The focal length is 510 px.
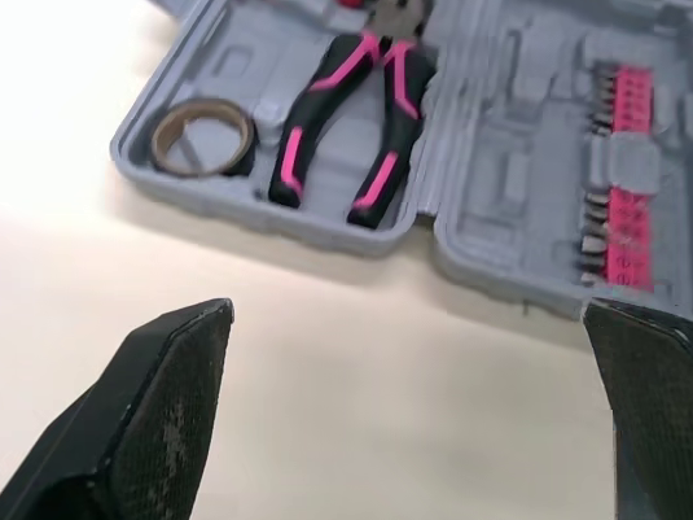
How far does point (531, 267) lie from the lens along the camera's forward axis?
0.20 metres

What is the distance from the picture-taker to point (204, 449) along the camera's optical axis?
8.3 cm

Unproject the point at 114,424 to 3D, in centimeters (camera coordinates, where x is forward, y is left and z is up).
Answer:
(6.0, 2.7, -1.9)

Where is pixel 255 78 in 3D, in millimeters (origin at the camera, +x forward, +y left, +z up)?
(231, 41, 82)

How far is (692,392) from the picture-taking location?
67 mm

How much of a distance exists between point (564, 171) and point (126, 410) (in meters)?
0.21

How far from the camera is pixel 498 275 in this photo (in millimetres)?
183

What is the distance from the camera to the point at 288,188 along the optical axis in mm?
195

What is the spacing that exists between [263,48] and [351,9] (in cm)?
5.4

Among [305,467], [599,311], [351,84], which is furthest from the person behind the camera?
[351,84]

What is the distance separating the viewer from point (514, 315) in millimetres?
195

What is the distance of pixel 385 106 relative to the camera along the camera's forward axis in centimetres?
22.7

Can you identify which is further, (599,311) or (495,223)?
(495,223)

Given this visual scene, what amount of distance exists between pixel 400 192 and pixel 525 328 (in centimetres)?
7.3

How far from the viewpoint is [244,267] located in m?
0.20

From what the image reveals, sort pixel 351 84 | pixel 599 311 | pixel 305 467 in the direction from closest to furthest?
pixel 599 311, pixel 305 467, pixel 351 84

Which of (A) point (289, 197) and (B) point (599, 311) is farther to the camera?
(A) point (289, 197)

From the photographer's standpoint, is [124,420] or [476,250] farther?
[476,250]

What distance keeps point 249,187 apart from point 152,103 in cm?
5.6

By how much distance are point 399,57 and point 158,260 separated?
0.450 feet

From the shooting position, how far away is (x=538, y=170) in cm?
22.0

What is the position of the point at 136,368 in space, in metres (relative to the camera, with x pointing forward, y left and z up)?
(0.068, 0.028, -0.015)

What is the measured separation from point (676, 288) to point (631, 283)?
25 mm
